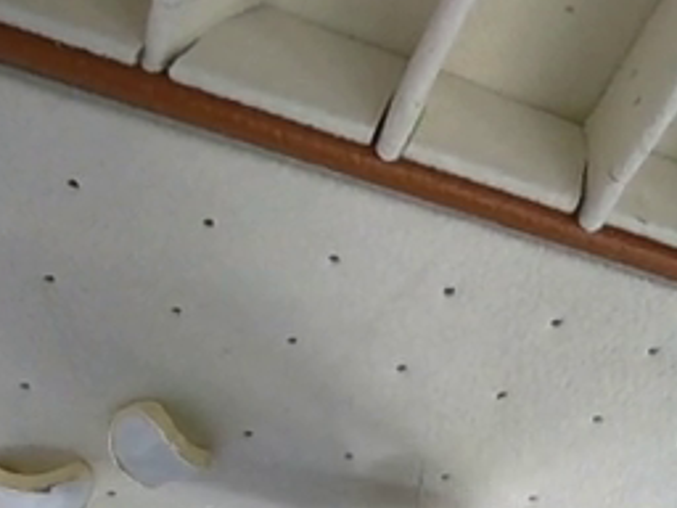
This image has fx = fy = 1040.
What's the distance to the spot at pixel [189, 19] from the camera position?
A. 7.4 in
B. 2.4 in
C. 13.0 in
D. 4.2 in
D
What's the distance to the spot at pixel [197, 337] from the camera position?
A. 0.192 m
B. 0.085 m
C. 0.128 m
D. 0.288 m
C
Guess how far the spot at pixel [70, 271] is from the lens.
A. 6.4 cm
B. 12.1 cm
B
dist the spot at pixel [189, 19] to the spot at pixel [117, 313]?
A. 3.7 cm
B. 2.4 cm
A
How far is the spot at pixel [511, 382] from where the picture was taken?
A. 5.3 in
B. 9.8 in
A
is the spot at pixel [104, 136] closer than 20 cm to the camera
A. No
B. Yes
B
